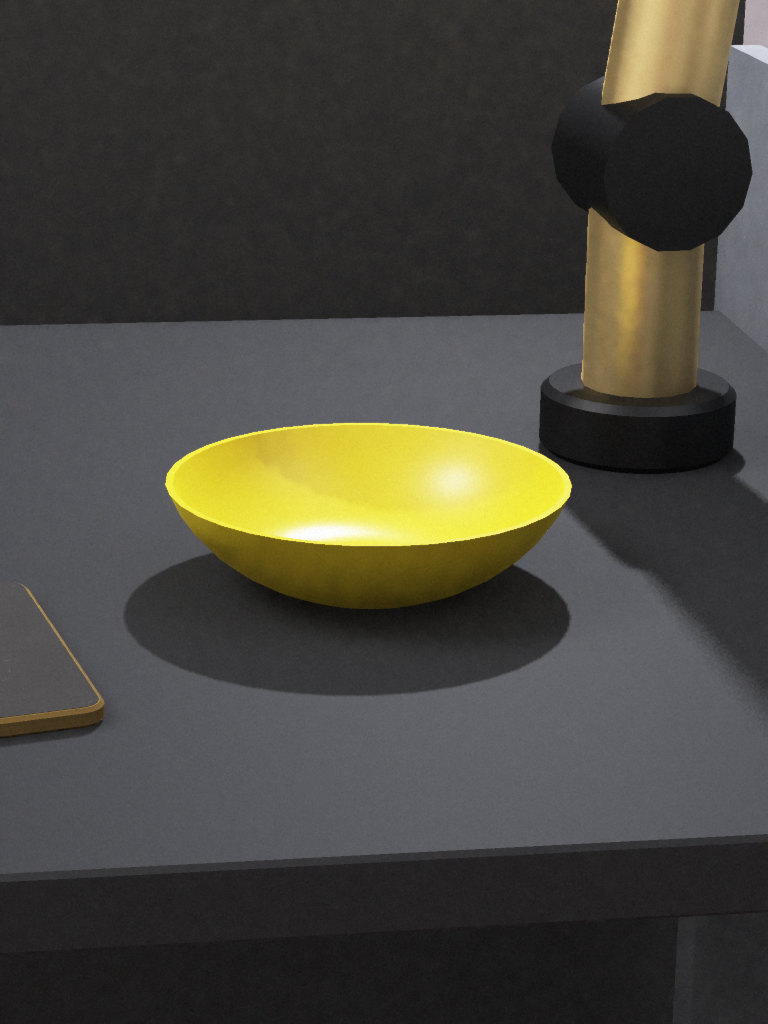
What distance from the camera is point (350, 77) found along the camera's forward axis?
60.46 inches

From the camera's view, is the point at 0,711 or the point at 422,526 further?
the point at 422,526

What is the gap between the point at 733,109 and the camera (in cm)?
152.1

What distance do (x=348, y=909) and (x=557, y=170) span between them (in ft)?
1.776

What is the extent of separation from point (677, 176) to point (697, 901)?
458 mm

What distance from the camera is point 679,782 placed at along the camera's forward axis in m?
0.881

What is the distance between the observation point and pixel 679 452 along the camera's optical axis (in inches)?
48.35

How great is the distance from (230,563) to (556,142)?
34.0cm

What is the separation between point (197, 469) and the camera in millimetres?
1098

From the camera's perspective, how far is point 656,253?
121.4 cm

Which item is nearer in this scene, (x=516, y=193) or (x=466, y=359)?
(x=466, y=359)

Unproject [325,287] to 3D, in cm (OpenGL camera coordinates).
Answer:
(-3.8, 14.4, -157.6)

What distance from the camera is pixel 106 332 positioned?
149.0 cm

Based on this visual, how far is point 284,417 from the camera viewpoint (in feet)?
4.331

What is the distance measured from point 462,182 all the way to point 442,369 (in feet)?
0.644

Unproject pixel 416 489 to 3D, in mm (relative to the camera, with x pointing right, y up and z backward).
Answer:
(15, 10, -1137)

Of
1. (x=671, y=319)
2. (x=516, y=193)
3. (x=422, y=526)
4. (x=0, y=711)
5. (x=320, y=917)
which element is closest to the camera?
(x=320, y=917)
